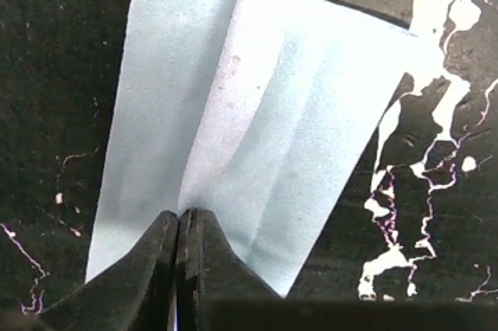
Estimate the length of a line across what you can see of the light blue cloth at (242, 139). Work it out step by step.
True size ≈ 6.9 cm
Edges: (113, 118), (357, 158)
Size in the image = √((357 − 113)² + (158 − 118)²) = 247 px
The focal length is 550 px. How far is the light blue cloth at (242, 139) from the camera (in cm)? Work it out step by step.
Distance = focal length × true size ÷ size in the image = 550 × 6.9 ÷ 247 = 15.4 cm
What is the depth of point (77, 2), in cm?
13.9
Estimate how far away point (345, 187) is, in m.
0.159
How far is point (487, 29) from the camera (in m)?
0.136
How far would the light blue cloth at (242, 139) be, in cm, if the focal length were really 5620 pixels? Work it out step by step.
Distance = focal length × true size ÷ size in the image = 5620 × 6.9 ÷ 247 = 157.0 cm
